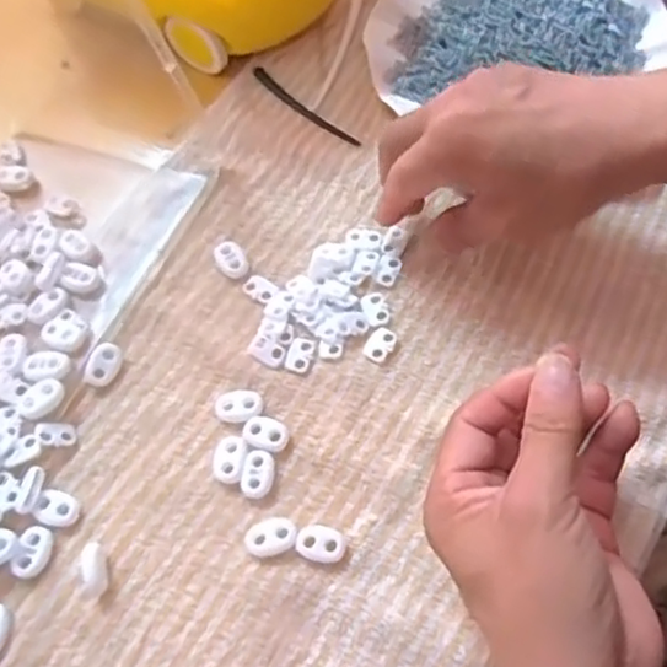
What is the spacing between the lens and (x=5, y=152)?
0.487m

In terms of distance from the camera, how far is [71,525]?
15.33 inches

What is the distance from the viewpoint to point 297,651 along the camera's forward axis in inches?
13.85

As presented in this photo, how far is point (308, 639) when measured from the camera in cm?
35.3

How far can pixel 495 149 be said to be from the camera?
1.126ft

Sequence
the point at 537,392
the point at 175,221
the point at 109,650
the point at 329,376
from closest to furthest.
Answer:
the point at 537,392 → the point at 109,650 → the point at 329,376 → the point at 175,221

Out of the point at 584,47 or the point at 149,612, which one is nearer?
the point at 149,612

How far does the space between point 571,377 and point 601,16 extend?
28.6 cm

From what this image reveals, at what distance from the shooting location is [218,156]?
46.7cm

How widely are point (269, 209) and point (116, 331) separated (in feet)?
0.347

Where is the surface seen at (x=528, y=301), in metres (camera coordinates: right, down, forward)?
(0.104, -0.017, 0.414)

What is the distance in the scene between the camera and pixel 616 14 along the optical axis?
48.1 centimetres

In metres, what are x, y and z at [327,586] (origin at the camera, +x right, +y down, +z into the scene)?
(-0.002, 0.112, 0.360)

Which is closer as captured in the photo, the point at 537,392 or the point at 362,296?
the point at 537,392

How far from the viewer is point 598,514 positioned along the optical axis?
33.1 cm

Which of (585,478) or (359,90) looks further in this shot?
(359,90)

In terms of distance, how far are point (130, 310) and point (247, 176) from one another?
0.102 m

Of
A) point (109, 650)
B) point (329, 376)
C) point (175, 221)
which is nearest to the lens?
point (109, 650)

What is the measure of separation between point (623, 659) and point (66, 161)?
39.9cm

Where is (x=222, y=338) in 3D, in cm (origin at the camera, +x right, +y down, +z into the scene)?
(-5.5, 0.2, 41.9)

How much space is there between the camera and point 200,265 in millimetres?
441

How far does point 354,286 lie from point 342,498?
11.1cm

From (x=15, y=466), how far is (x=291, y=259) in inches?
6.60
